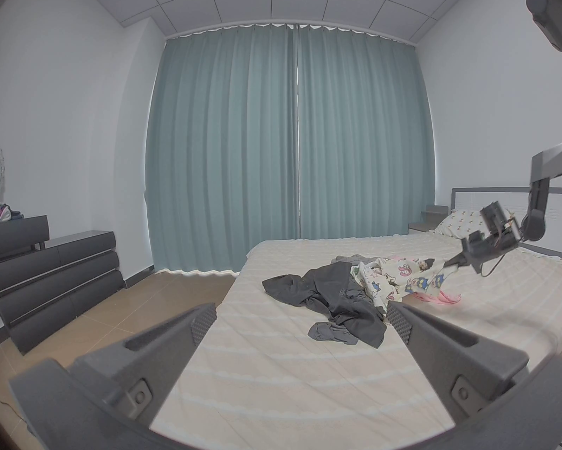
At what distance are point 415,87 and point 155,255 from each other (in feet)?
12.101

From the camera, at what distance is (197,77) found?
1551 millimetres

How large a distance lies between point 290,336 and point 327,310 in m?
0.135

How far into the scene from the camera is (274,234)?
1.771 meters

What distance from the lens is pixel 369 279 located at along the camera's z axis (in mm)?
548

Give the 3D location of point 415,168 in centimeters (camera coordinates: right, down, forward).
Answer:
(153.6, -63.8, 169.1)

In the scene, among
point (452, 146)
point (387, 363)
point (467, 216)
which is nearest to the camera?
point (387, 363)

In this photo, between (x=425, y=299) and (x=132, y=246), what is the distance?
2.288 m

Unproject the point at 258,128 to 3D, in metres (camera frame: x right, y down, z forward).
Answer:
(-0.234, -0.935, 1.635)

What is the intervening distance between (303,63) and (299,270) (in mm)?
2058

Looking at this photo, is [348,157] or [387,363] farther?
[348,157]

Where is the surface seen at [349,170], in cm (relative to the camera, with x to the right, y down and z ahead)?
(68.0, -53.8, 167.8)

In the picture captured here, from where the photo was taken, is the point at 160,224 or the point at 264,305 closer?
the point at 264,305

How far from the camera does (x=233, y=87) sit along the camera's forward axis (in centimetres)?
156.8

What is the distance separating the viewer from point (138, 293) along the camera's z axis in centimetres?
143.8

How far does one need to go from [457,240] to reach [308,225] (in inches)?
52.60

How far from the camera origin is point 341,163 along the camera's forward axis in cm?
167.1

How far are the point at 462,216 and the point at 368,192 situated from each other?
96.6 cm

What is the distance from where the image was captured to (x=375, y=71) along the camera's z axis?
1.500 metres

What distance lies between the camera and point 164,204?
177.1cm

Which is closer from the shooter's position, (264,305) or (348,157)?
(264,305)

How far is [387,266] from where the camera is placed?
59.4 centimetres

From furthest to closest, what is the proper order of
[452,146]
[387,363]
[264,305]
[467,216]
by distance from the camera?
1. [452,146]
2. [467,216]
3. [264,305]
4. [387,363]
